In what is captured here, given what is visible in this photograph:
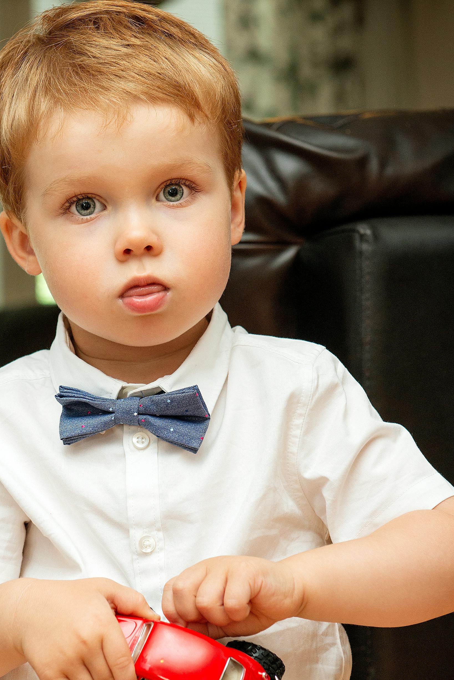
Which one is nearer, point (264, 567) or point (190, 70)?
point (264, 567)

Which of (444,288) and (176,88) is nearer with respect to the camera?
(176,88)

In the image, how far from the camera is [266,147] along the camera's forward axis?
91 centimetres

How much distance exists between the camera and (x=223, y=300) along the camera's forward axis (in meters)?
0.89

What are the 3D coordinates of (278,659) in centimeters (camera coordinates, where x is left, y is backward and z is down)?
(-4, -58, 23)

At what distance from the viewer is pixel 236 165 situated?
74 centimetres

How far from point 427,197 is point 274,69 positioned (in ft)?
10.2

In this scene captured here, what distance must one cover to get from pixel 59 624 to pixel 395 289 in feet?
1.48

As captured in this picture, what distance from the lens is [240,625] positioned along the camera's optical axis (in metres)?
0.58

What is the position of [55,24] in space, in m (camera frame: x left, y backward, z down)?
(0.15, -0.73, -0.28)

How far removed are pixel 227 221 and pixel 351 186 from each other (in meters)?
0.25

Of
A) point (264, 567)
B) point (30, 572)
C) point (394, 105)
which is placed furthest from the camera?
point (394, 105)

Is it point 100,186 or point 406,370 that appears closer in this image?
point 100,186

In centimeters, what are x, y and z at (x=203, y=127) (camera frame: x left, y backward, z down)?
(2, -67, -17)

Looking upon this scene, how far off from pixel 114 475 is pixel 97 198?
225 millimetres

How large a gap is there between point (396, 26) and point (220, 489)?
3.16 meters

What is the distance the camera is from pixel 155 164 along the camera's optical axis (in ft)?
2.07

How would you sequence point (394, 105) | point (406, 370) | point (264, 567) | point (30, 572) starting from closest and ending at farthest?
point (264, 567) → point (30, 572) → point (406, 370) → point (394, 105)

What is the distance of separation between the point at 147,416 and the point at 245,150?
372 millimetres

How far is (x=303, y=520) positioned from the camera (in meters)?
0.70

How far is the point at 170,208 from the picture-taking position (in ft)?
2.13

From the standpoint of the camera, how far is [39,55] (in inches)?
27.5

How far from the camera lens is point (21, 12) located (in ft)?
11.5
